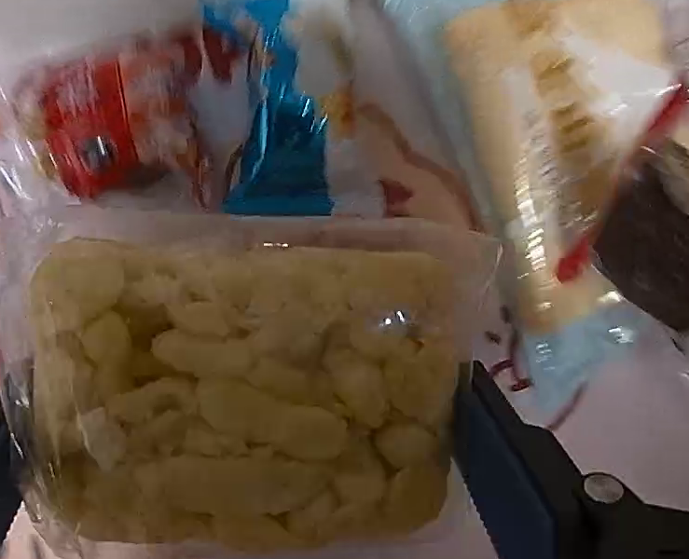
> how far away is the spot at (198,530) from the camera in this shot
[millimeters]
I'd say 83 millimeters.
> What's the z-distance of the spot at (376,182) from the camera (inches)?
Roughly 6.7 inches from the viewpoint.
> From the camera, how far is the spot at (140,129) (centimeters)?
I'd say 14.6 centimeters.
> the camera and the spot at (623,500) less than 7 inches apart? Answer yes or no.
yes
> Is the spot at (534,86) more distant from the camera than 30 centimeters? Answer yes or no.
no
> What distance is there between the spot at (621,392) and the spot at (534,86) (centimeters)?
Around 10.5 centimeters, point to point.
